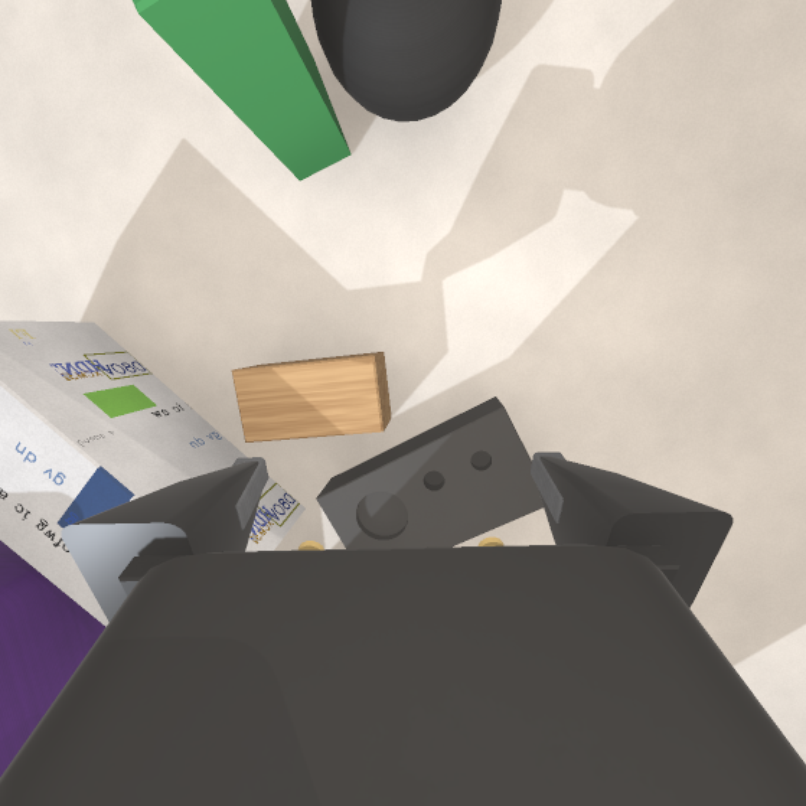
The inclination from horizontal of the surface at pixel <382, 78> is 65 degrees.
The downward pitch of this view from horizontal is 77 degrees.
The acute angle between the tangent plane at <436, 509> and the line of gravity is 90 degrees.
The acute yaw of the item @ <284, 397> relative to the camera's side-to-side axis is 6 degrees.
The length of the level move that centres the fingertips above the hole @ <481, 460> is 3 centimeters.
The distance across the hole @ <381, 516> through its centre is 2 centimeters.
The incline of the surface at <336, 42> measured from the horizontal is 64 degrees.
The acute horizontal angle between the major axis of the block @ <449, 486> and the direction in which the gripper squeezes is 28 degrees.
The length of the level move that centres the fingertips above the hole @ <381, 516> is 3 centimeters.
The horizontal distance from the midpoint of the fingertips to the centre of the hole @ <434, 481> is 2 centimeters.
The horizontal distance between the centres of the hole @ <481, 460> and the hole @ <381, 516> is 5 centimeters.
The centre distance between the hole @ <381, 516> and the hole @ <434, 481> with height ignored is 3 centimeters.
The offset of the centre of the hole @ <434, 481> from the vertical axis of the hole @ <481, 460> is 2 centimeters.
